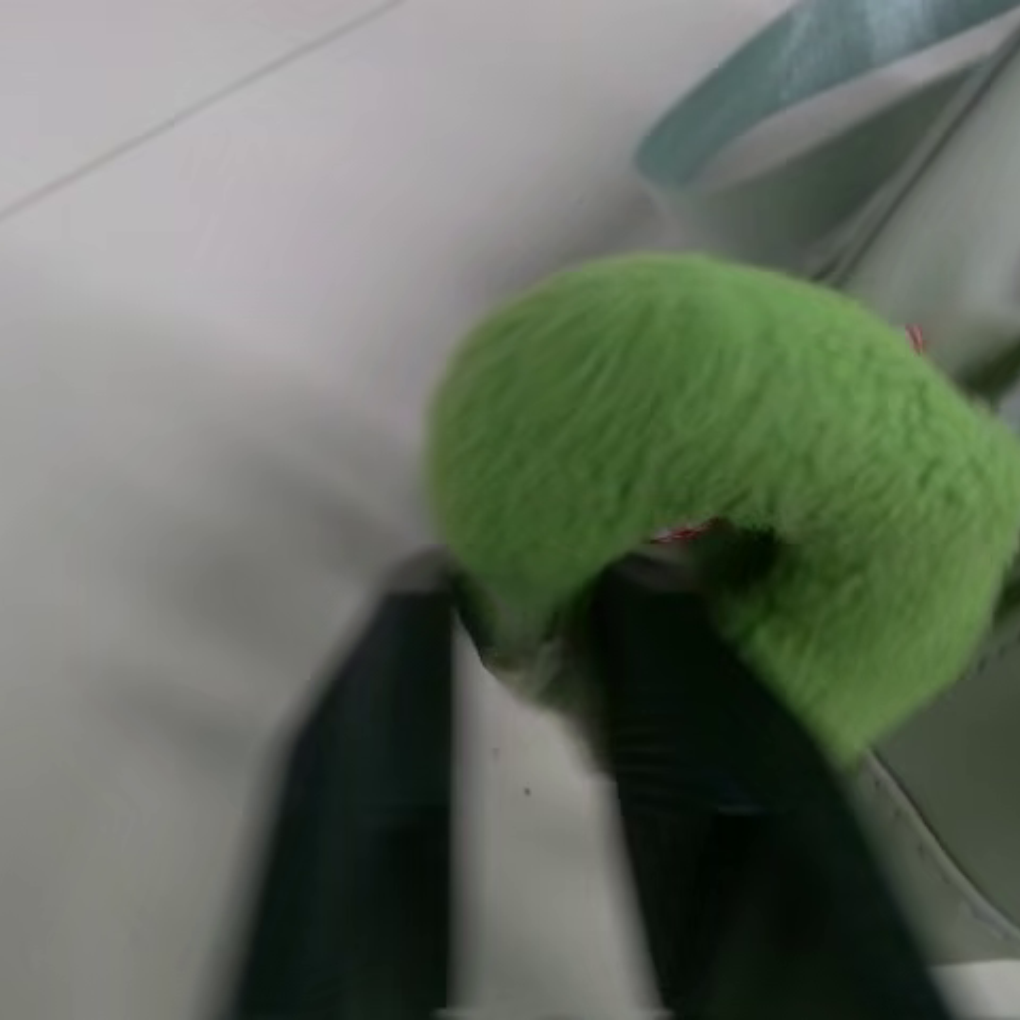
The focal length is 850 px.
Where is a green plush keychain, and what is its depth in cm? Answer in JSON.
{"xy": [647, 394], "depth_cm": 6.6}
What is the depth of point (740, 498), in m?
0.069
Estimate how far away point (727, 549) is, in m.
0.079
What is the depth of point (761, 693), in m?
0.067
